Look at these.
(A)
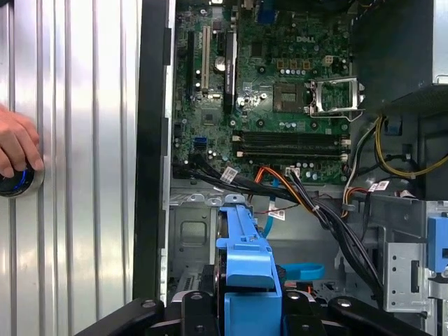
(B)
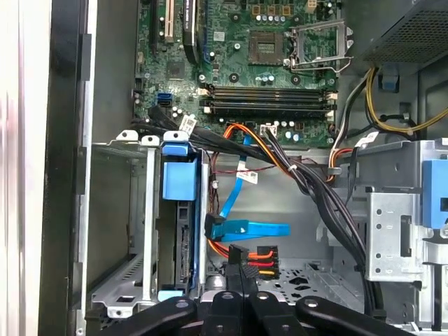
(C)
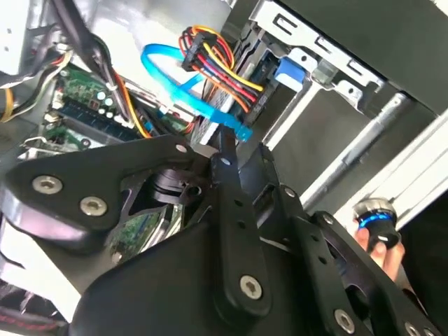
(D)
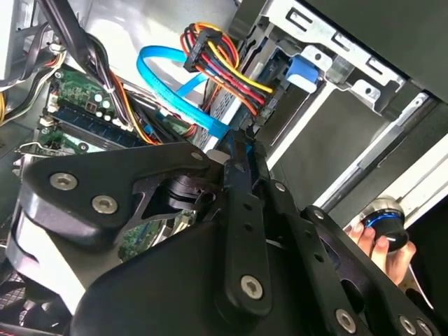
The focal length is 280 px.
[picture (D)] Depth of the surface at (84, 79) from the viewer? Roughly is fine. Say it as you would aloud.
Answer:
eleven inches
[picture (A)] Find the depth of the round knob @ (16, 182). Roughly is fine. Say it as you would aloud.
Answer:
fourteen inches
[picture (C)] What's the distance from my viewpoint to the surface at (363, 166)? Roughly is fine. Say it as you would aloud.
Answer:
seven inches
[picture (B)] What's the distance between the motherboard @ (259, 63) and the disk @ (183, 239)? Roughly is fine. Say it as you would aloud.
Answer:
nine inches
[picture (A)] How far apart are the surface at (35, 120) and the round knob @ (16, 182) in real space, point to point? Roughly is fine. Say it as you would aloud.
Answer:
four inches
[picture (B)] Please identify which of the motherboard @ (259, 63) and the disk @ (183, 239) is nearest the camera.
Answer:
the disk
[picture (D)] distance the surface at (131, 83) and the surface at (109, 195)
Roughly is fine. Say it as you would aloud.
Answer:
ten inches
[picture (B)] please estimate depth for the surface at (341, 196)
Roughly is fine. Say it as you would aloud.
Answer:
eleven inches
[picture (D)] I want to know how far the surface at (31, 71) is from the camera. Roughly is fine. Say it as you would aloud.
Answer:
eight inches
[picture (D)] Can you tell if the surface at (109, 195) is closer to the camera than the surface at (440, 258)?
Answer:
yep
